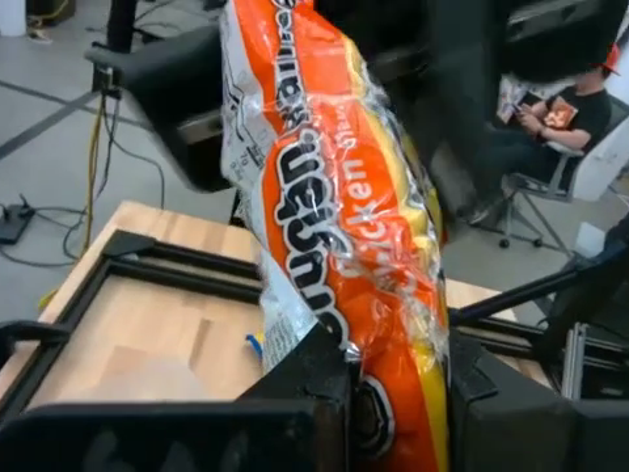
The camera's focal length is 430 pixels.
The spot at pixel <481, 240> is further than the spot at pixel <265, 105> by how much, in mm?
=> roughly 2752 millimeters
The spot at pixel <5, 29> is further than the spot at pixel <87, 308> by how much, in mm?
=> roughly 2662 millimeters
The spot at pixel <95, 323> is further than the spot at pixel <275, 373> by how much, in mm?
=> roughly 480 millimeters
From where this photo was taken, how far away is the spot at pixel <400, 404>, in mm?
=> roughly 66 millimeters
